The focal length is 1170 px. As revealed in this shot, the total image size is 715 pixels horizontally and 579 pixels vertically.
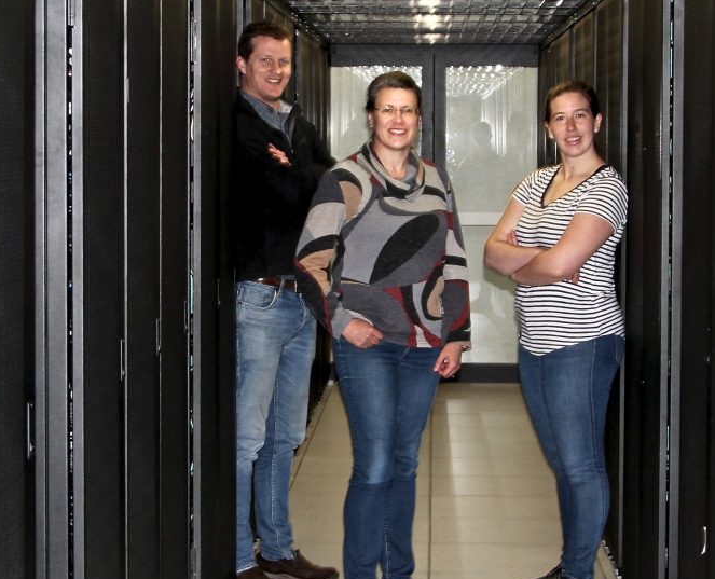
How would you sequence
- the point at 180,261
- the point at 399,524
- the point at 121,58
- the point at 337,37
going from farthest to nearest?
the point at 337,37 > the point at 399,524 > the point at 180,261 > the point at 121,58

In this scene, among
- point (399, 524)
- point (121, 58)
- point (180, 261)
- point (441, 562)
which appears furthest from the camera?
point (441, 562)

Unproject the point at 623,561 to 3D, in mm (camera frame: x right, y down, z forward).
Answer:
(926, 945, 4043)

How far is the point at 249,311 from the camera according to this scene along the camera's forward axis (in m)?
3.75

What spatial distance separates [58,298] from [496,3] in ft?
13.5

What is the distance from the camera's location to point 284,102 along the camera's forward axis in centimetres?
390

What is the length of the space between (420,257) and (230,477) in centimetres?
100

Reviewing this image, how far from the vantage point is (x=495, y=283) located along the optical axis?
804cm

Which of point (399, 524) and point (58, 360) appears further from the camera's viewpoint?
point (399, 524)

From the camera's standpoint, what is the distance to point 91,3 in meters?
2.19

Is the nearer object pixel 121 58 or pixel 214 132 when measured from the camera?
pixel 121 58

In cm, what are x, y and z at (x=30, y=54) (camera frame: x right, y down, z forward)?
(-53, -38, 194)

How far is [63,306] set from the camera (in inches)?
82.5

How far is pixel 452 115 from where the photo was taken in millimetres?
8069

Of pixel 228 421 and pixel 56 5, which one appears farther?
pixel 228 421

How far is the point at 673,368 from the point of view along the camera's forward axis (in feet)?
10.6

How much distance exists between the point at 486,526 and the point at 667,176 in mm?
2052

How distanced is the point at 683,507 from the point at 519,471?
2.60m

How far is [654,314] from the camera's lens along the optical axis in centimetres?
343

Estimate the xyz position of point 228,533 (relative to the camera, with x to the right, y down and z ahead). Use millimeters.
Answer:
(-421, 793, 3819)

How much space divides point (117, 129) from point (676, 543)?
190 cm

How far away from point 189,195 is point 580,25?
2668 millimetres

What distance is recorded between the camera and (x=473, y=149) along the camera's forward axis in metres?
8.08
